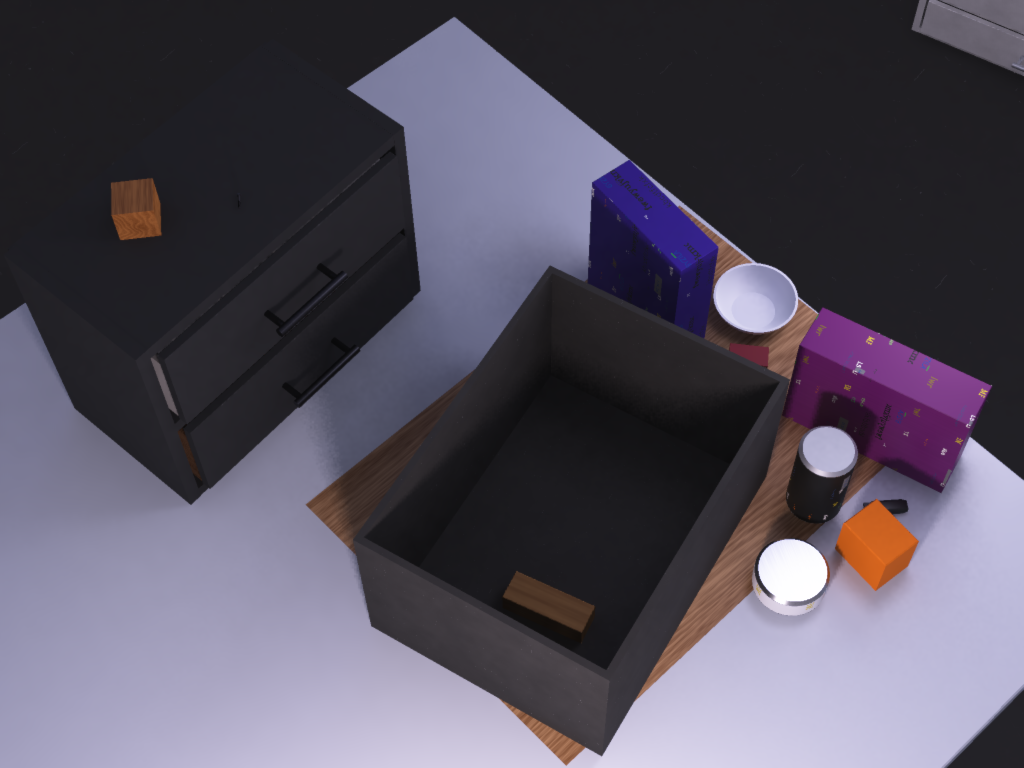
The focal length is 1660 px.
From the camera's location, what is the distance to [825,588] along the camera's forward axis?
186.8 centimetres

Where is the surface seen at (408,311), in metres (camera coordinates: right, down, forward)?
(-0.132, -0.092, 2.112)

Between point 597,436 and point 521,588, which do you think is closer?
point 521,588

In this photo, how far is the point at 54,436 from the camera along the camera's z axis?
2022mm

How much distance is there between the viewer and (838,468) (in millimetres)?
1846

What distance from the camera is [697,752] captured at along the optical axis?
180.3cm

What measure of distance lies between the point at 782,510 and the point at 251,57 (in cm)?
81.3

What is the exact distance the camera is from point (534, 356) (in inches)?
76.98

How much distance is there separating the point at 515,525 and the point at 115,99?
1908 millimetres

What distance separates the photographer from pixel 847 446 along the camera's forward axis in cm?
186.0

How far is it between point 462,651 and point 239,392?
39.1 cm

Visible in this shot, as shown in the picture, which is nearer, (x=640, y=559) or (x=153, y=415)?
(x=153, y=415)

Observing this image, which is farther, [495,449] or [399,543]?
[495,449]

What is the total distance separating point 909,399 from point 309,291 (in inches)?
26.93

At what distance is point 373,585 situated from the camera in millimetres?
1773

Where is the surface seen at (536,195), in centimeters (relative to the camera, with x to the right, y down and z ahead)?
(3.3, -25.0, 220.8)

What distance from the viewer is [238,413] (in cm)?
191.0
